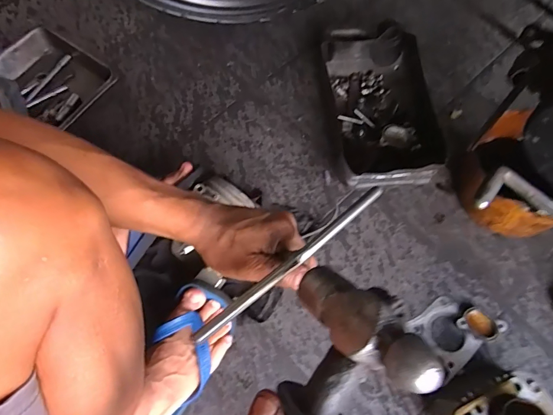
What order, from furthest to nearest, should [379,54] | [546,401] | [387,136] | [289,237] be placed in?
[379,54]
[387,136]
[546,401]
[289,237]

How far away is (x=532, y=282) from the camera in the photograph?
23.15 inches

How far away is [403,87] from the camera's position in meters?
0.732

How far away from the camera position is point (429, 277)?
0.597 m

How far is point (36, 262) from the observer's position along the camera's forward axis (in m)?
0.189

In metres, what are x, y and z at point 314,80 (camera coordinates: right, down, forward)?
(0.076, -0.259, 0.761)

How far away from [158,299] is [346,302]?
1.400 ft

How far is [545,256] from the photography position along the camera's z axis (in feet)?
1.989

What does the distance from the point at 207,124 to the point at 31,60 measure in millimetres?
410

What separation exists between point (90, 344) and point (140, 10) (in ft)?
2.725

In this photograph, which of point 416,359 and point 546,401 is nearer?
point 416,359

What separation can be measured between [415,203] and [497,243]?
0.144 metres

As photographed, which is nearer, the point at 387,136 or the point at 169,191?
the point at 169,191

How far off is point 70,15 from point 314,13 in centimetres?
55.0

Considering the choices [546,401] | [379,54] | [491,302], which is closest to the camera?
[546,401]

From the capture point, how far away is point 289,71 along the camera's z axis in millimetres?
774

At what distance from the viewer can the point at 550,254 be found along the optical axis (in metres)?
0.607

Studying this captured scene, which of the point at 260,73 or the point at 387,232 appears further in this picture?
the point at 260,73

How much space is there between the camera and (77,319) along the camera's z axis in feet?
0.717

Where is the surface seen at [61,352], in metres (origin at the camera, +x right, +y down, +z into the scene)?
(-0.126, 0.085, 0.220)

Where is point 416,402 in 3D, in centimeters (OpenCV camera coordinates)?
(19.9, 27.7, 53.1)

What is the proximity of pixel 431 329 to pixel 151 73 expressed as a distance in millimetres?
709

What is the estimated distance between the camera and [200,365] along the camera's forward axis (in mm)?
519
